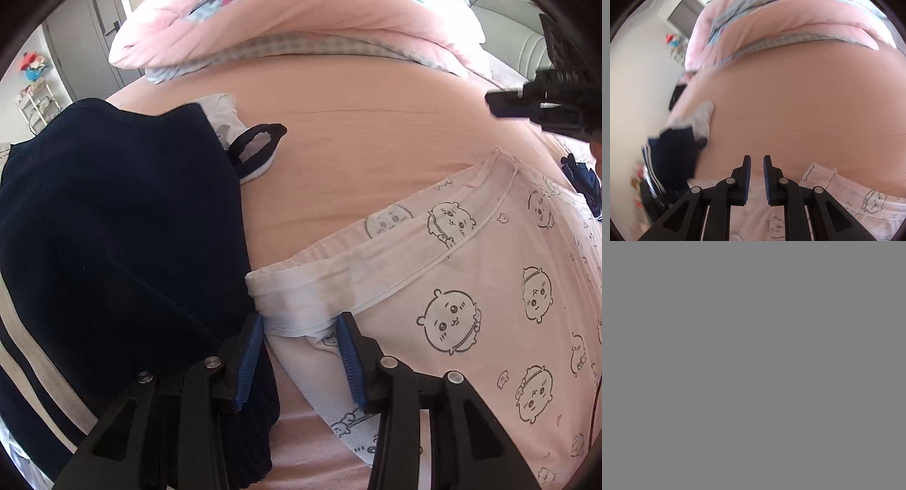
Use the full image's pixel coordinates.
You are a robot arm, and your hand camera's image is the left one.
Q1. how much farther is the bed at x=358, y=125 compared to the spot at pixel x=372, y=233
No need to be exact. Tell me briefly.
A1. Roughly 6cm farther from the camera.

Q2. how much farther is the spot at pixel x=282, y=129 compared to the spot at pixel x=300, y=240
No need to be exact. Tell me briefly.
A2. Roughly 3cm farther from the camera.

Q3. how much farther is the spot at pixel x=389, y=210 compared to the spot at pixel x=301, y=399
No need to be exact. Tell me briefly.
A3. Roughly 4cm farther from the camera.

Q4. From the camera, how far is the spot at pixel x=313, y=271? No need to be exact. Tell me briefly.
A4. I'd say 11cm.

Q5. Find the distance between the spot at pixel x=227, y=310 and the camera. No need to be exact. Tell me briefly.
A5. The spot at pixel x=227, y=310 sits about 11cm away.

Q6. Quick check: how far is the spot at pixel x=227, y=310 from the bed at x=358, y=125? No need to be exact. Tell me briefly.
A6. Around 19cm.

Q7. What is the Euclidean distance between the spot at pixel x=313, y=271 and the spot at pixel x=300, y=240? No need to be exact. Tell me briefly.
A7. About 2cm apart.

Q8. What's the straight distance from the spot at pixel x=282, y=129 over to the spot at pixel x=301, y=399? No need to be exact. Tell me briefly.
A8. approx 18cm

